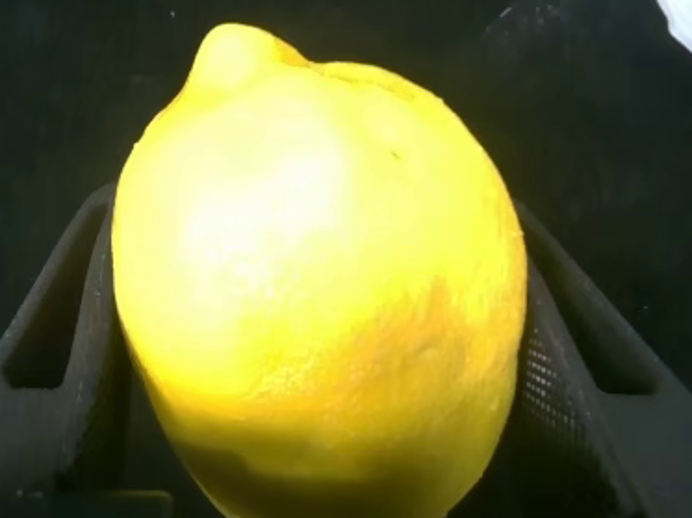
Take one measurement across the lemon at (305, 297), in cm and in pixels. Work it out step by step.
True span ≈ 6.5 cm
Edge pixels: (114, 236), (515, 365)
Apparent span = √((515 - 114)² + (365 - 236)²) = 421 px
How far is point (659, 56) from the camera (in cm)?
11.6
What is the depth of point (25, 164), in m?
0.13
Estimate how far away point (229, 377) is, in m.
0.08
